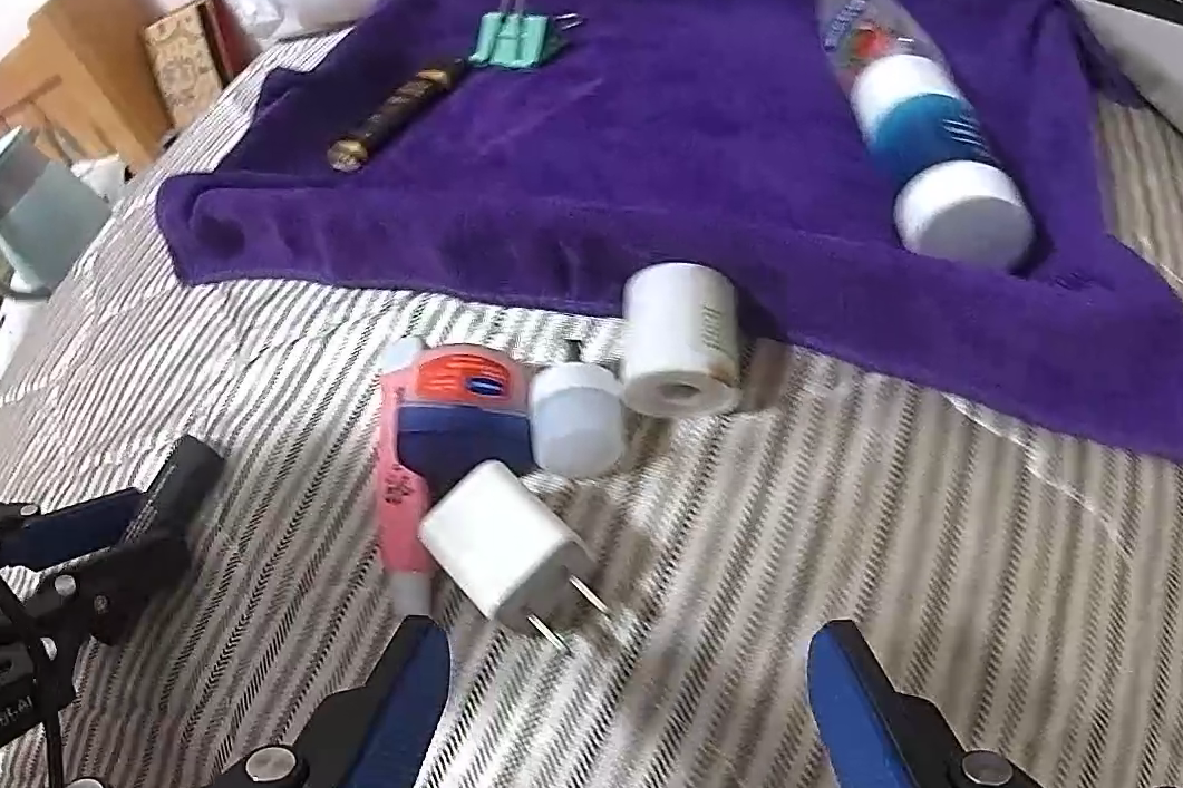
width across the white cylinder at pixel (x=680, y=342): 2.8 cm.
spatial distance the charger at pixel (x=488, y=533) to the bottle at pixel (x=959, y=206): 14.2 cm.
